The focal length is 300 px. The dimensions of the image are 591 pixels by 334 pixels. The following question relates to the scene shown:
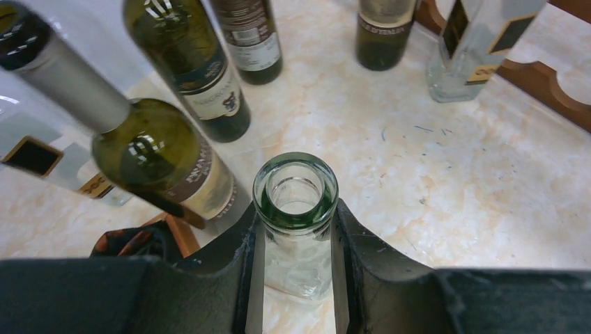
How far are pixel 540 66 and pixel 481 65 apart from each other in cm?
10.2

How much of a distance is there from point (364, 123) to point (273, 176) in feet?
1.067

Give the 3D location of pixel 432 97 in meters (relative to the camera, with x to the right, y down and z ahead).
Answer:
(0.186, -0.099, 0.422)

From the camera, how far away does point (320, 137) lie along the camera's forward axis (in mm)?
417

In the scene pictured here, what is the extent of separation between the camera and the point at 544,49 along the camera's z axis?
0.438 metres

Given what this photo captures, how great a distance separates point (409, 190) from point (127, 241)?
1.076ft

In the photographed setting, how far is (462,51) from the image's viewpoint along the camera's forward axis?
33.1 cm

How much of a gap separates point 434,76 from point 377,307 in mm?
410

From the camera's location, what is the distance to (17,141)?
0.257 m

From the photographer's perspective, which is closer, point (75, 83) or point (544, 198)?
point (75, 83)

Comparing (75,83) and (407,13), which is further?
(407,13)

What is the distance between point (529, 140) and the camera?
38.5cm

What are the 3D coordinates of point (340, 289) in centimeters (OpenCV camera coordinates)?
(1.6, 5.0, 12.2)

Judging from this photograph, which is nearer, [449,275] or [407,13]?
[449,275]

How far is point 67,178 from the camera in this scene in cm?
31.4

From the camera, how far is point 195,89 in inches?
12.46

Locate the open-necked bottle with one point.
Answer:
[295, 212]

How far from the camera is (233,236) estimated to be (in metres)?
0.095
